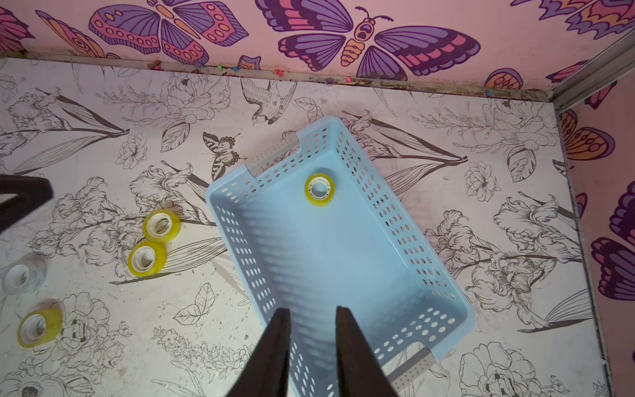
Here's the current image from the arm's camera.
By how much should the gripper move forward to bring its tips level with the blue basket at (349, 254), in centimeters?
About 21.2 cm

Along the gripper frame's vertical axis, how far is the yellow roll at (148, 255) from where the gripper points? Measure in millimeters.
151 mm down

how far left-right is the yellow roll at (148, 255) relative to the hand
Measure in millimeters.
263 mm left

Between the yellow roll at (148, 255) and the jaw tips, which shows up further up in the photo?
The yellow roll at (148, 255)

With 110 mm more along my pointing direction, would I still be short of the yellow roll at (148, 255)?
Yes

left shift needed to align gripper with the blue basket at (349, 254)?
No

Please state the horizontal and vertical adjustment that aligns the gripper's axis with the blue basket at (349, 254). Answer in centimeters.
5.6 cm right, then 14.4 cm down

